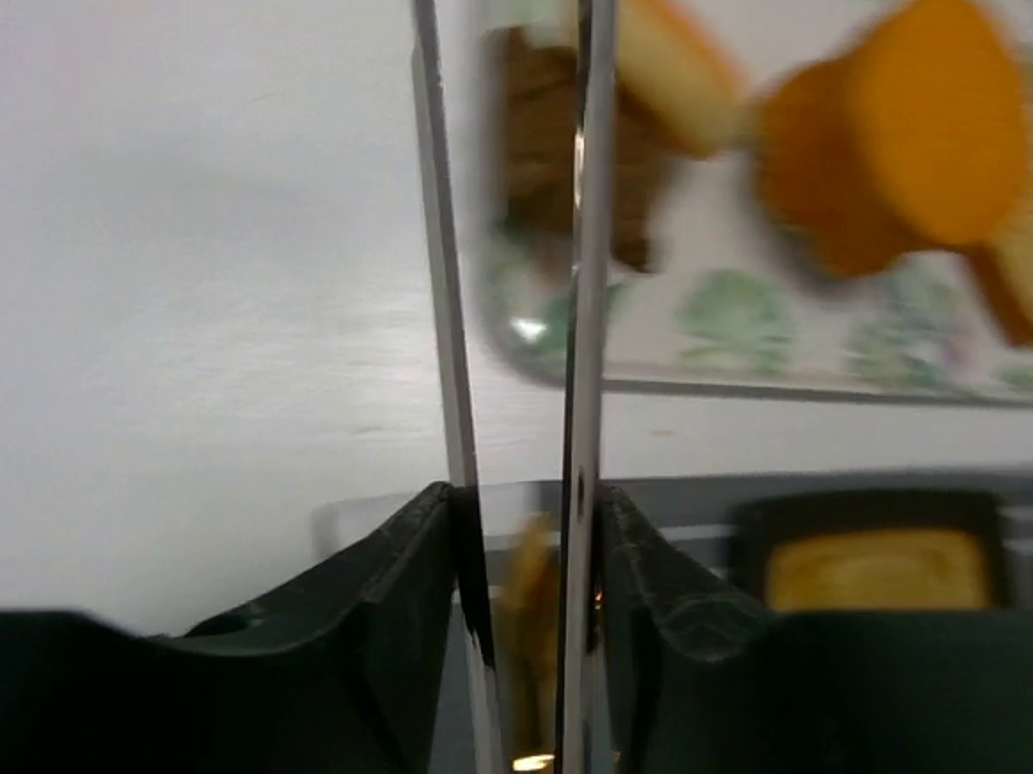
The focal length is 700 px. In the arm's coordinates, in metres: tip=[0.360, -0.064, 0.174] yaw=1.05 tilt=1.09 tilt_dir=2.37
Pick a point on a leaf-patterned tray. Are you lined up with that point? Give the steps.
Leaf-patterned tray: at (732, 313)
Where the gripper would land if it went straight down: (374, 512)
Offset right in the image ≈ 0.185 m
Offset up in the image ≈ 0.110 m
Image right, in the arm's axes = (cos(yaw), sin(yaw)) = (cos(1.05), sin(1.05)) = (0.498, 0.867)
Image up, in the arm's axes = (-sin(yaw), cos(yaw)) = (-0.867, 0.498)
Move = offset right × image right + offset up × image up = 0.185 × (0.498, 0.867) + 0.110 × (-0.867, 0.498) = (-0.003, 0.215) m
Target = tip + move = (0.360, -0.064) + (-0.003, 0.215) = (0.357, 0.151) m
Length of the move = √((-0.003)² + 0.215²) = 0.215 m
Lined up (within 0.02 m)? 0.215 ≥ 0.02, so no
